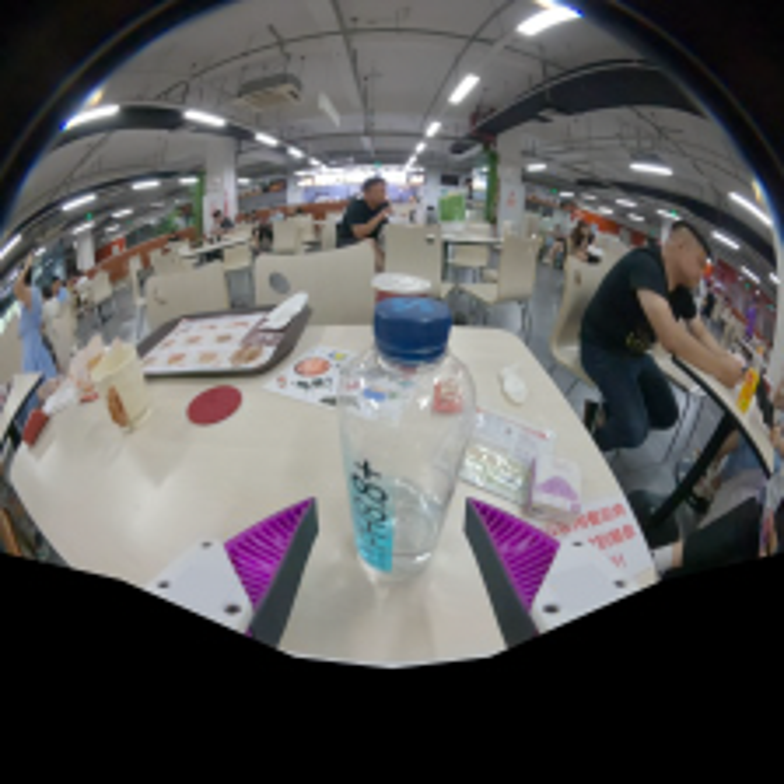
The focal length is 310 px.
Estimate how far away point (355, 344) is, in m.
0.543
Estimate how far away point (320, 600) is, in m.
0.194
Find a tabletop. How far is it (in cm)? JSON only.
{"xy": [211, 474], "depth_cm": 28.9}
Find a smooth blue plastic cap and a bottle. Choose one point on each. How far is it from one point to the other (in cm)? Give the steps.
Smooth blue plastic cap: pixel (414, 327), depth ~ 11.5 cm
Bottle: pixel (400, 428), depth ~ 12.2 cm
Gap in the image plane ~ 4.0 cm
Depth gap = 12.2 - 11.5 = 0.7 cm
Total distance = sqrt(gap in the image plane**2 + depth gap**2) = sqrt(4.0**2 + 0.7**2) = 4.1 cm
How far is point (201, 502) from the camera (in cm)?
25.7
